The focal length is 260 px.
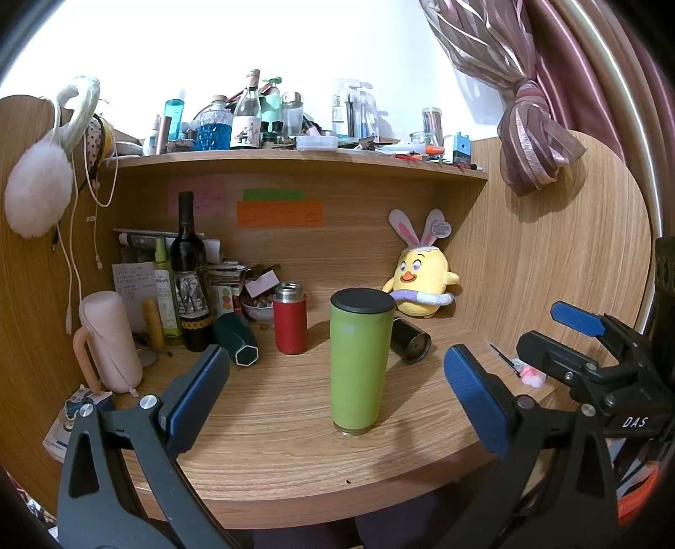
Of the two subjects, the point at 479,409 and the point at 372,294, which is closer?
the point at 479,409

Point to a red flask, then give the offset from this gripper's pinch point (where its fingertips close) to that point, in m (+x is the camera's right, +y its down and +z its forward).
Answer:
(290, 319), offset (-0.082, 0.046, 0.314)

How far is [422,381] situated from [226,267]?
0.437m

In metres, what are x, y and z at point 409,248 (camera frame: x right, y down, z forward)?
(0.187, -0.066, 0.656)

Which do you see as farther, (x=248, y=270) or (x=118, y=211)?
(x=248, y=270)

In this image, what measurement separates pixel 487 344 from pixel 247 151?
1.988ft

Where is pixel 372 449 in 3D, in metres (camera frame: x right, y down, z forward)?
(0.042, 0.214, 0.260)

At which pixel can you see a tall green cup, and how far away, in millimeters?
(357, 363), 249 millimeters

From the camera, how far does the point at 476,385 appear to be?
79mm

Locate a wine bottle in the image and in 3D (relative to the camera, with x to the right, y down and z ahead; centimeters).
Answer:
(190, 279), at (-25.7, 1.0, 40.0)

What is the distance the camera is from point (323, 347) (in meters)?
0.499

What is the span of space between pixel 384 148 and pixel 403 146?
3.7cm

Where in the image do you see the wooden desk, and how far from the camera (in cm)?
(274, 456), 24.2 cm

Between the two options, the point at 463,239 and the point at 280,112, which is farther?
the point at 463,239

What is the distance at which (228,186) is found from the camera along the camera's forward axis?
554mm

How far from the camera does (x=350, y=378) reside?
255 mm

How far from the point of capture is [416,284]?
597 mm

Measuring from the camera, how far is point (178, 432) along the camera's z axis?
59 millimetres

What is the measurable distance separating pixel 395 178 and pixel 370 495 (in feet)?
2.253

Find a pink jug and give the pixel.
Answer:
[111, 342]

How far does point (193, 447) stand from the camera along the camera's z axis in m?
0.230

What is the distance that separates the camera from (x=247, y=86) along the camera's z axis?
35.9cm
